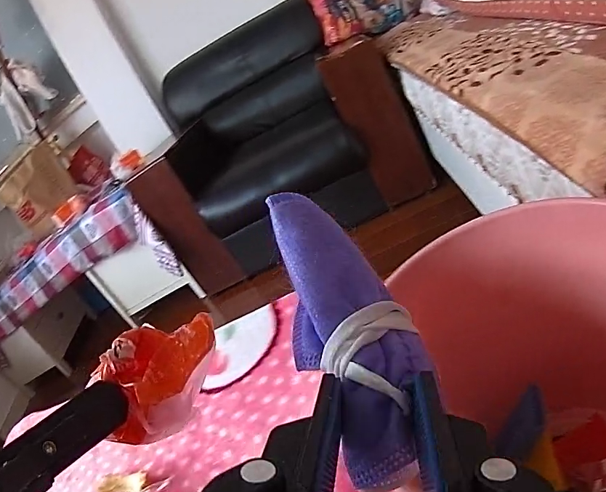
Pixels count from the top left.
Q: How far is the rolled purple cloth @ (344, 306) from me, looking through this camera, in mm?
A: 132
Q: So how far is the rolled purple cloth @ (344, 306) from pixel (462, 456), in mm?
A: 61
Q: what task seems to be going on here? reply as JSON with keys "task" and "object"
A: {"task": "moving an item into or out of the pink tub", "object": "purple cloth bundle tied with a white band"}
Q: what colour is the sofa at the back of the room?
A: black with brown sides
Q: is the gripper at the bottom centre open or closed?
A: It's closed on the item between its jaws.
